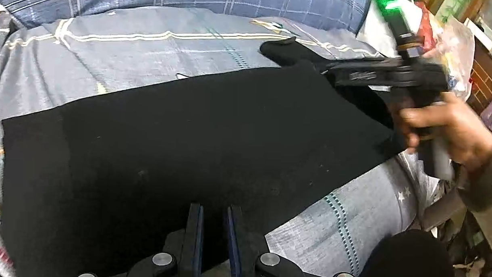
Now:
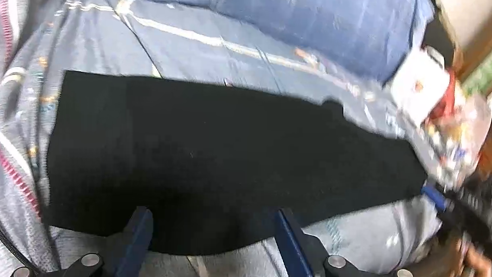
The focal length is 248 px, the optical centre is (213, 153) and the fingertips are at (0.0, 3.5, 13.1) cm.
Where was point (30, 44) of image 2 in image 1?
out of view
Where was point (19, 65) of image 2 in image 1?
out of view
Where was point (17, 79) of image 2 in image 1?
out of view
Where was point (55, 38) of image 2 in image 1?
out of view
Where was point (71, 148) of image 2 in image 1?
[23, 198]
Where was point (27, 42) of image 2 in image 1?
out of view
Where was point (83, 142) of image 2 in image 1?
[33, 188]
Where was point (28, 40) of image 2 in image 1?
out of view
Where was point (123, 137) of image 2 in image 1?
[65, 172]
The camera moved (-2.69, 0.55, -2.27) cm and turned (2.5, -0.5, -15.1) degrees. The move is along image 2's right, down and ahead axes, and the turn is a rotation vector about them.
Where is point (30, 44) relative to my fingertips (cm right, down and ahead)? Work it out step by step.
In image 1: out of view, so can't triangulate
Depth ≈ 18.0 cm
Right of the camera ≈ -18.3 cm
Down from the camera ≈ -10.9 cm
From the fingertips = (right, down, depth) - fingertips = (-18.3, -10.9, 18.0) - (0.0, 3.5, 13.1) = (-18.3, -14.4, 4.9) cm
Between the fingers? no
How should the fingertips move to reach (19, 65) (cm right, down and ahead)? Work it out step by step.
In image 1: out of view, so can't triangulate
Depth ≈ 15.9 cm
Right of the camera ≈ -17.1 cm
Down from the camera ≈ -7.8 cm
From the fingertips = (right, down, depth) - fingertips = (-17.1, -7.8, 15.9) - (0.0, 3.5, 13.1) = (-17.1, -11.3, 2.8) cm
Between the fingers? no
